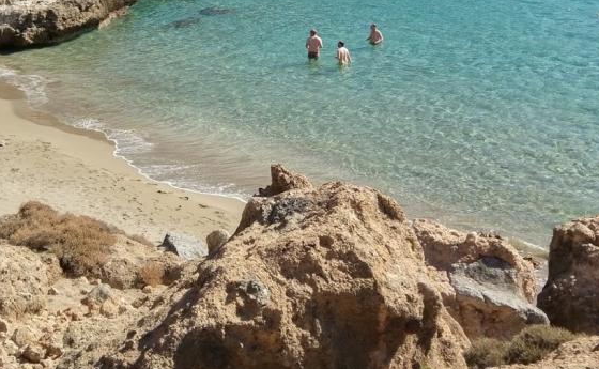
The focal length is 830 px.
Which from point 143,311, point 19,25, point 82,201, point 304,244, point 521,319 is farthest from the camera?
point 19,25

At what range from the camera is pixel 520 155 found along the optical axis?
1341 cm

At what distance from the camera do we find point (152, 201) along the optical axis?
1191 cm

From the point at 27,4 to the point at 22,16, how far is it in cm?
41

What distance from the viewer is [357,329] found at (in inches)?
187

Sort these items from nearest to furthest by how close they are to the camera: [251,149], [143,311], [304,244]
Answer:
[304,244], [143,311], [251,149]

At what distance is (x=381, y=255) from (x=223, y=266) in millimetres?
943

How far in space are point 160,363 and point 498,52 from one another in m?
16.5

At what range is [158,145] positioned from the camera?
47.3 feet

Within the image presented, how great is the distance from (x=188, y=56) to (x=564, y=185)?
10498 mm

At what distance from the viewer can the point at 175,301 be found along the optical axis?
4.97 metres

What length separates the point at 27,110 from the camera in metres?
16.1

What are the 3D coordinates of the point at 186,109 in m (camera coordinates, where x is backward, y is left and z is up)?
(-16.22, 2.24, 1.49)

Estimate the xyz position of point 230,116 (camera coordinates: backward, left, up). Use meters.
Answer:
(-15.83, 1.34, 1.33)

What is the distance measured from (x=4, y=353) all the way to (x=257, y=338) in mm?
2003

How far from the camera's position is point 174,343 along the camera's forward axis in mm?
4515

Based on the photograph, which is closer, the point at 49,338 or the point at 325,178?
the point at 49,338

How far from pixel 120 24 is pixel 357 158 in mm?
12198

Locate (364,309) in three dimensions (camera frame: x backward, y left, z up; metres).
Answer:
(-4.71, -0.36, -0.69)

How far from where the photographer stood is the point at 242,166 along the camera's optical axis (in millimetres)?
13494

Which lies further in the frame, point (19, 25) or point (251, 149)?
point (19, 25)

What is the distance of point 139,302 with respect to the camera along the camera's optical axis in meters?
7.09

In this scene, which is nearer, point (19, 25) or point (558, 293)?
point (558, 293)
